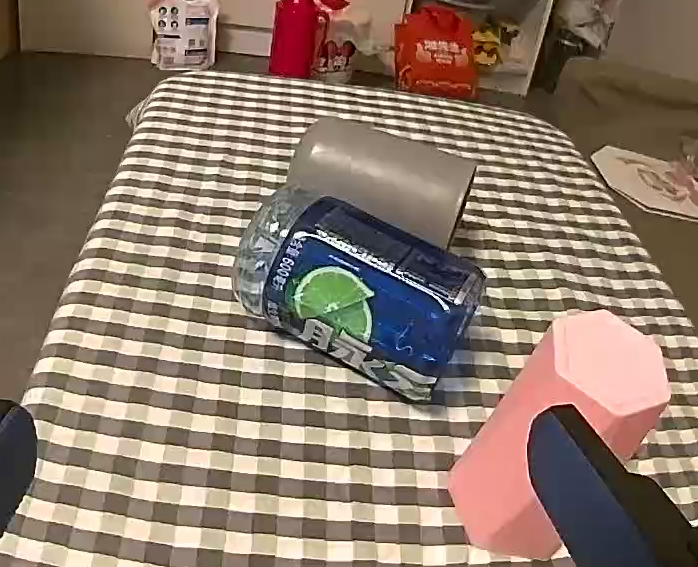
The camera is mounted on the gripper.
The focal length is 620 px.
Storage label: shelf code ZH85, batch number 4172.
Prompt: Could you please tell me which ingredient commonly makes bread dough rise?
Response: Yeast

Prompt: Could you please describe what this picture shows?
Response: A clear bottle with a blue lime-decorated label, a grey cylinder and a pink hexagonal object are on a cloth-covered table, with a red container and bags in the background.

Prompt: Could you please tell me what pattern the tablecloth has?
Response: A checkered pattern

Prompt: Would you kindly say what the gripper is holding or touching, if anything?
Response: Possibly the pink hexagonal object

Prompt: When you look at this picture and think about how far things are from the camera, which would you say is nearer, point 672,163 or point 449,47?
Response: Point 672,163.

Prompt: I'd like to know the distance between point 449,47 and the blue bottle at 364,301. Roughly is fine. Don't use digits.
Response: One hundred sixty-six centimetres.

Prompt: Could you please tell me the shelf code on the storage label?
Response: The shelf code is ZH85.

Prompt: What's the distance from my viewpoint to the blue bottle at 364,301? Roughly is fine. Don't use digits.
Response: Twenty-seven centimetres.

